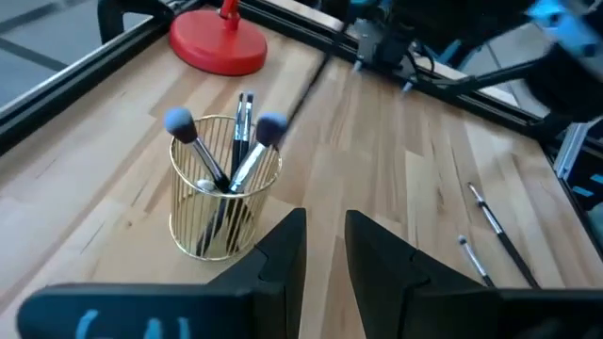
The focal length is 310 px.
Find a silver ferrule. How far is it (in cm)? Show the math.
Position in the image: (200, 150)
Opposite edges: (193, 141), (219, 178)
Apparent size = √((219 − 193)² + (178 − 141)²) = 45 px
Physical size ≈ 3.2 cm
Depth = focal length × physical size / apparent size = 310 × 3.2 / 45 = 22.0 cm
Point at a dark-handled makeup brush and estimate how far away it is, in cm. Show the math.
Position in the image: (179, 122)
Opposite edges: (171, 109), (217, 188)
Apparent size = √((217 − 171)² + (188 − 109)²) = 91 px
Physical size ≈ 6.2 cm
Depth = focal length × physical size / apparent size = 310 × 6.2 / 91 = 21.1 cm
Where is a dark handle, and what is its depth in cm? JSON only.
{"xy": [505, 240], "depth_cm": 40.0}
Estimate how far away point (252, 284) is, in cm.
5.7
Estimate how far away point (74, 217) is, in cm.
25.7
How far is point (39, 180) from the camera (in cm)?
26.8
